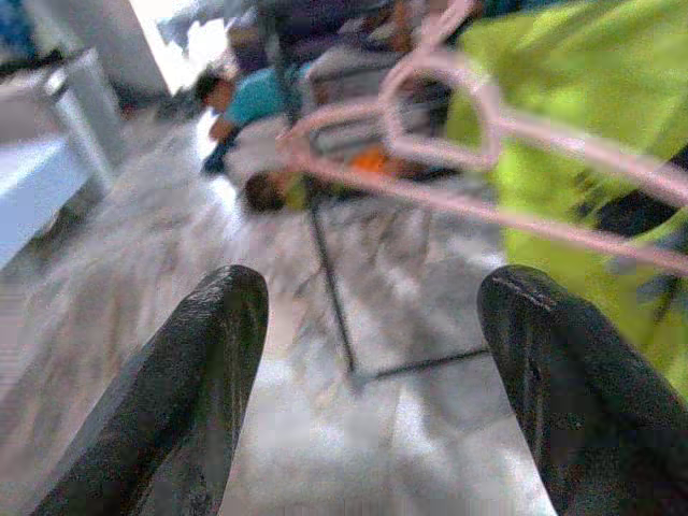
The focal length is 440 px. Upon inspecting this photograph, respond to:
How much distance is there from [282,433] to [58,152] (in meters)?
0.691

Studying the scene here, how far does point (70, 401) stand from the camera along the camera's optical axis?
1065mm

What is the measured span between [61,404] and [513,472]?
40.86 inches

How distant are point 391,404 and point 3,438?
0.909 m

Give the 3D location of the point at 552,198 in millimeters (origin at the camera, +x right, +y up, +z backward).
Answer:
(200, 59, -427)

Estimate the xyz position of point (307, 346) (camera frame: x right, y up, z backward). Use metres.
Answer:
(-0.097, -0.216, -1.064)

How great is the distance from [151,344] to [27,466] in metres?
1.191

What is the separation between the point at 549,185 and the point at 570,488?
0.406m

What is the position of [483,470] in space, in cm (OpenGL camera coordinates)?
(24.5, -38.6, -78.9)

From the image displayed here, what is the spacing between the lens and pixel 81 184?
0.446m

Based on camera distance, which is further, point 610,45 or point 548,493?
point 610,45

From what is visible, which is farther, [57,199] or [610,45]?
[57,199]

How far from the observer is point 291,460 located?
863 millimetres

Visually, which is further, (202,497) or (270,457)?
(270,457)

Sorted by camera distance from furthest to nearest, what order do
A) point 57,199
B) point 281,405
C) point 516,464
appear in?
point 281,405 > point 516,464 > point 57,199

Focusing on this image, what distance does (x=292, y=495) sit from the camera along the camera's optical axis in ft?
2.680

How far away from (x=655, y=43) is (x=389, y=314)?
2.800 feet

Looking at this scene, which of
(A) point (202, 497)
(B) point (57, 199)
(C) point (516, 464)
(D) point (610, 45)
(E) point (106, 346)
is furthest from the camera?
(E) point (106, 346)

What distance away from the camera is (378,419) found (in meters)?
0.891

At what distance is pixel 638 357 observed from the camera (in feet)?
0.209

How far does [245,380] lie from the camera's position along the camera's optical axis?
0.277 feet

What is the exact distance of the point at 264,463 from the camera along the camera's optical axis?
2.844ft

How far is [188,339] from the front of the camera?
2.62 inches
